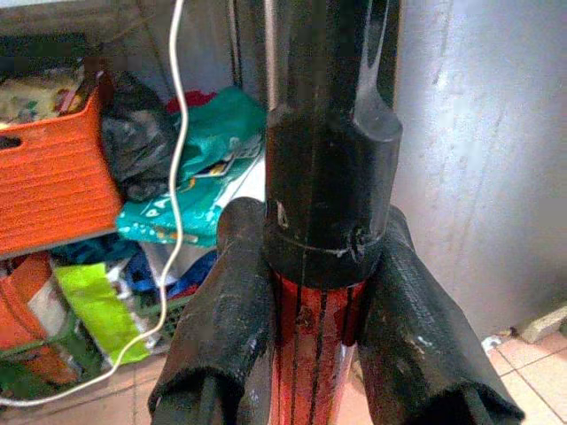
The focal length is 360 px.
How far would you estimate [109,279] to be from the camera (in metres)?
0.722

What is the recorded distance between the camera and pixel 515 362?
33.39 inches

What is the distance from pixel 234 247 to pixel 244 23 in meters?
0.898

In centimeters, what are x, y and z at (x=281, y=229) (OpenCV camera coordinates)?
(-0.1, 0.3, 6.4)

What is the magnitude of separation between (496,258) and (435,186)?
0.832ft

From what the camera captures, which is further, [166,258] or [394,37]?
[166,258]

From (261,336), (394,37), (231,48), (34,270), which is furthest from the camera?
(231,48)

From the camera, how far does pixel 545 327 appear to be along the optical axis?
84.7cm

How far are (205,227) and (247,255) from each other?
21.53 inches

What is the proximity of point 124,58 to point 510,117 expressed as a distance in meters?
0.818

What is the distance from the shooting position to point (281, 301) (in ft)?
0.239

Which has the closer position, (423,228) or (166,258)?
(423,228)

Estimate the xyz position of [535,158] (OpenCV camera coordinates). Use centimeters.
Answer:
(36.7, -8.1, 52.5)

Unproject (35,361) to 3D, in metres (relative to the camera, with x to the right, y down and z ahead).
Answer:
(-0.516, 0.307, 0.754)

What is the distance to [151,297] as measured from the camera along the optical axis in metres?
0.797

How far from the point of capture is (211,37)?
0.869 meters

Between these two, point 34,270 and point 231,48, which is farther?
point 231,48

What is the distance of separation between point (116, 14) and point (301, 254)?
947 millimetres

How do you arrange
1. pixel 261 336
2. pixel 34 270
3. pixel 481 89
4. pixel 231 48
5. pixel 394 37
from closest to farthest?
pixel 261 336 < pixel 394 37 < pixel 481 89 < pixel 34 270 < pixel 231 48

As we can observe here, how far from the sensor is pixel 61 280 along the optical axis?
71.1 centimetres

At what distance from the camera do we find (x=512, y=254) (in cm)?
65.0

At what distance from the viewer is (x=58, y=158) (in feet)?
1.752

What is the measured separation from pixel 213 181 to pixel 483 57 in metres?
0.460
